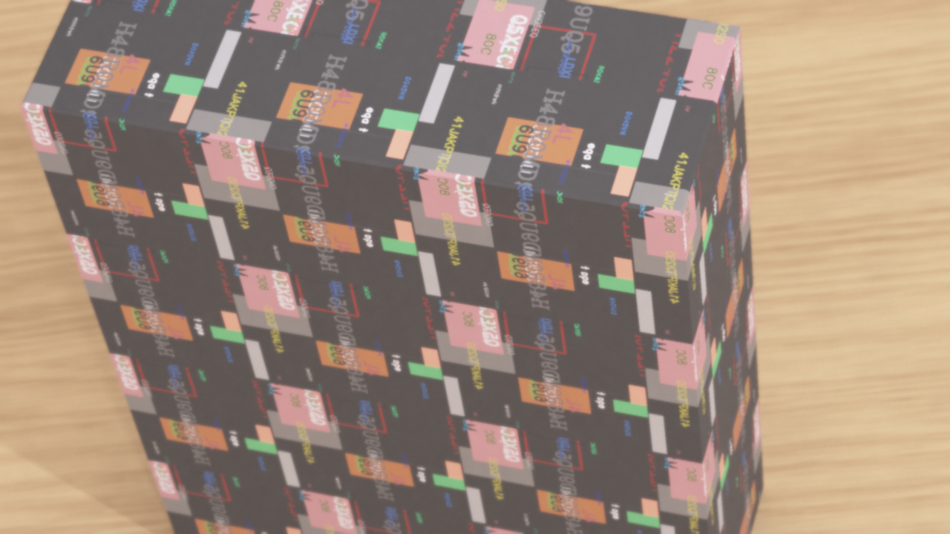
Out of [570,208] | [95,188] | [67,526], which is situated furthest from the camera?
[67,526]

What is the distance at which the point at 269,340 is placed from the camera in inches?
29.41

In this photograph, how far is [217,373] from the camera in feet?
2.52

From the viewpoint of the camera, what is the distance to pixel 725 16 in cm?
95.0

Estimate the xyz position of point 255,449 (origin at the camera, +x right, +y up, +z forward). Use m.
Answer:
(-0.058, -0.048, 0.795)

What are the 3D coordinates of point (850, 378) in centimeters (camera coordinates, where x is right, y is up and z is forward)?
(10.9, -3.2, 86.6)

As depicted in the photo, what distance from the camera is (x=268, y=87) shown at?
0.69 meters

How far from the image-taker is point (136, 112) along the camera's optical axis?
68.8 cm

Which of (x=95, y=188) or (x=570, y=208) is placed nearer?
(x=570, y=208)

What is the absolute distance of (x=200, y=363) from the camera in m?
0.77

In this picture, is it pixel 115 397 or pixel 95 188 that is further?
pixel 115 397

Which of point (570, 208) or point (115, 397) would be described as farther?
point (115, 397)

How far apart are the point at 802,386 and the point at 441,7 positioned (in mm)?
220

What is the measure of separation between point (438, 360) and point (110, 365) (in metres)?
0.19

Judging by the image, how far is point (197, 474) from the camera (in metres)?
0.82

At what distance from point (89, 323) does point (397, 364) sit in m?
0.19

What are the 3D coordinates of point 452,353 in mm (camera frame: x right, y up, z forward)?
(-5, -21, 728)

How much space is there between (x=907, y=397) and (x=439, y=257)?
0.705 feet

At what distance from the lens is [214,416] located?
787 mm

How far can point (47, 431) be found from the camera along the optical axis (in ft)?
2.90

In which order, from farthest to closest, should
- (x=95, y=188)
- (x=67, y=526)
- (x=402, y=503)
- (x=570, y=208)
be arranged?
(x=67, y=526)
(x=402, y=503)
(x=95, y=188)
(x=570, y=208)

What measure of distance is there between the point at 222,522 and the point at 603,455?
0.451ft

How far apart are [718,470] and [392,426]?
84mm
